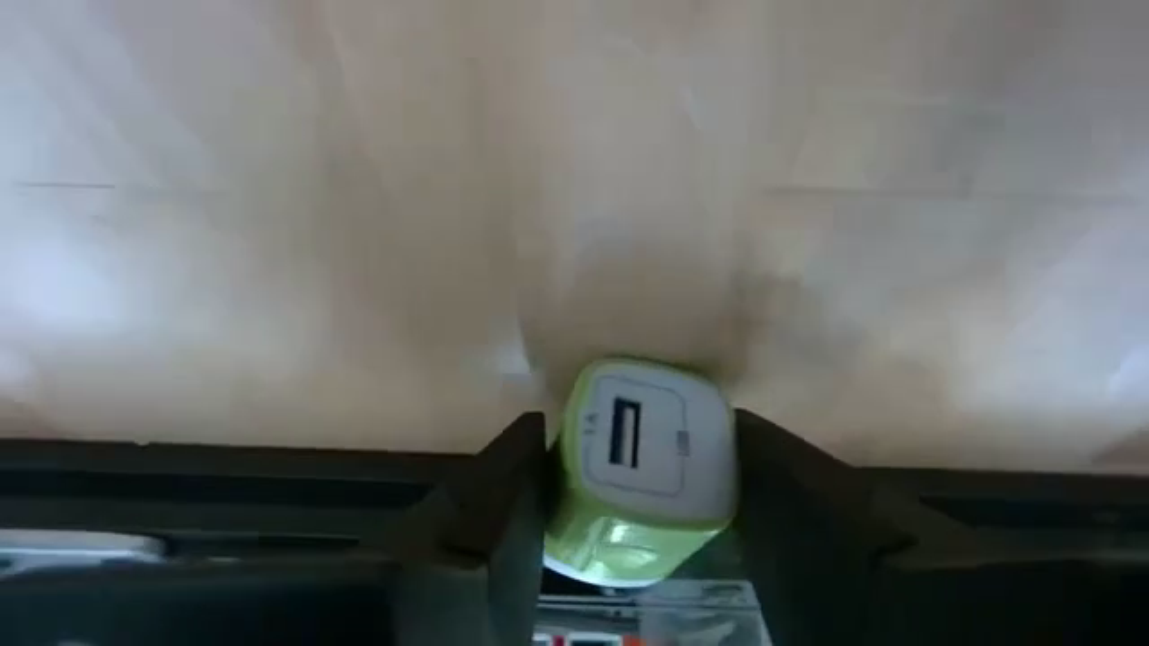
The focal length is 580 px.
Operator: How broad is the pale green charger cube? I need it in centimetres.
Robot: 2.9 cm
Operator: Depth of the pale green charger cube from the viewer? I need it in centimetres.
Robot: 9.0 cm
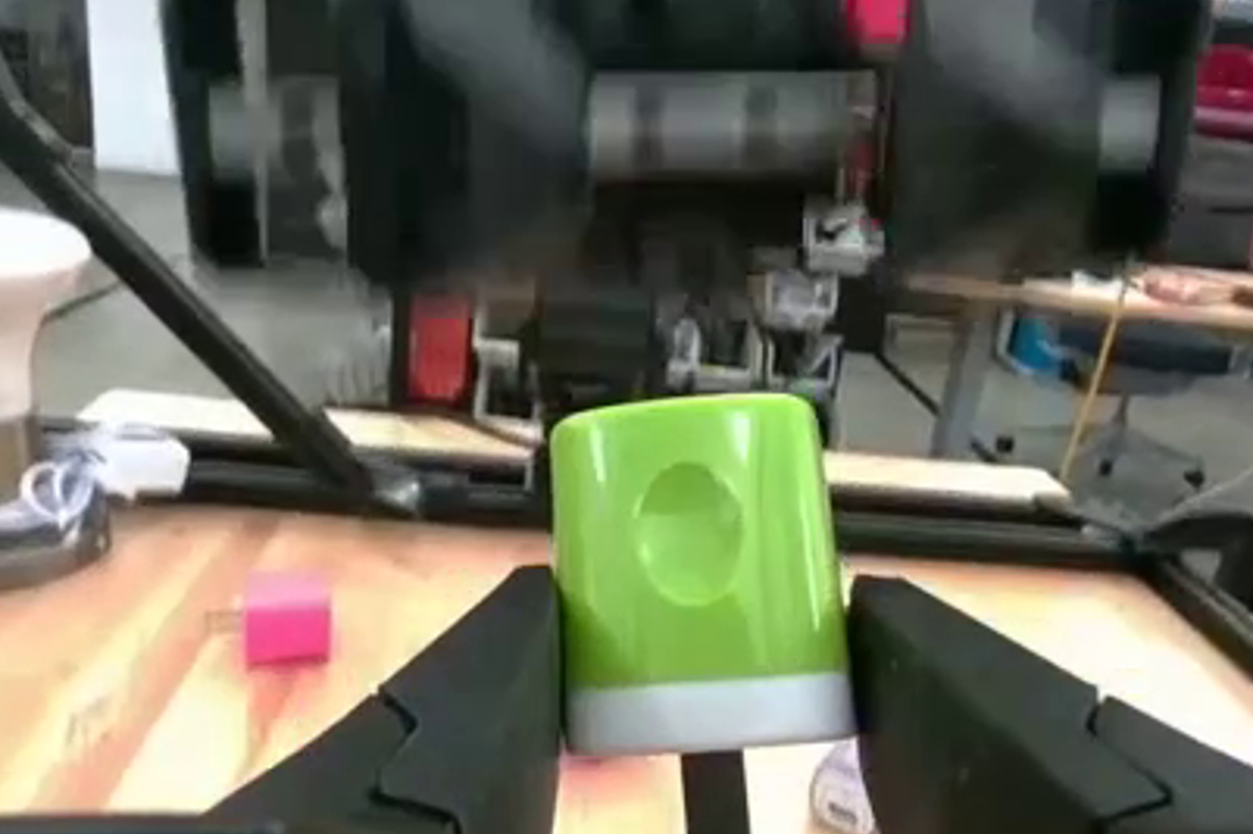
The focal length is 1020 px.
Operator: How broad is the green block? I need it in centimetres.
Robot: 2.7 cm
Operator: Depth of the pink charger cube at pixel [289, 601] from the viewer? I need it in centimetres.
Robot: 45.7 cm
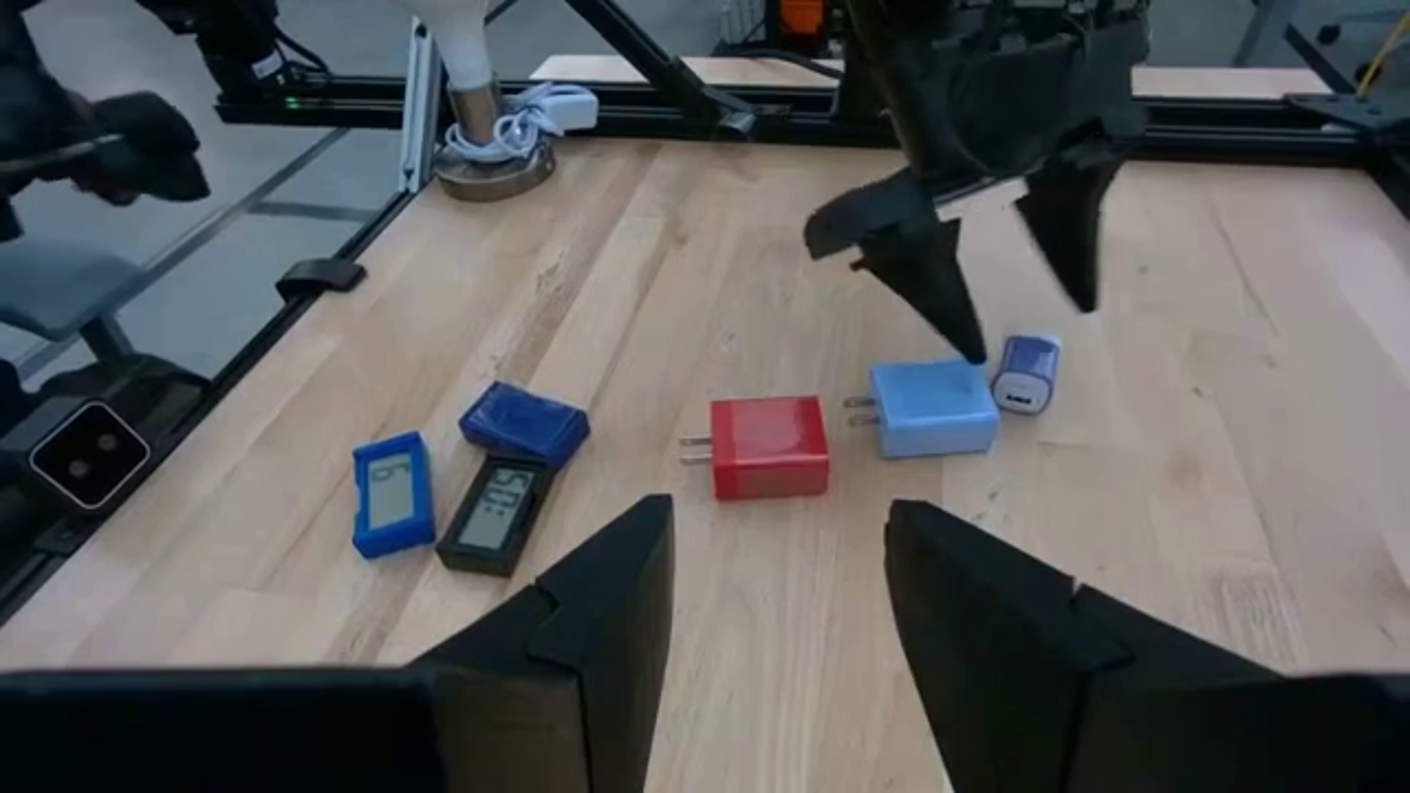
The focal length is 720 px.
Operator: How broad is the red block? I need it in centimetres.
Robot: 5.4 cm
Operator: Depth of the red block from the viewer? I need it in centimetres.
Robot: 34.5 cm
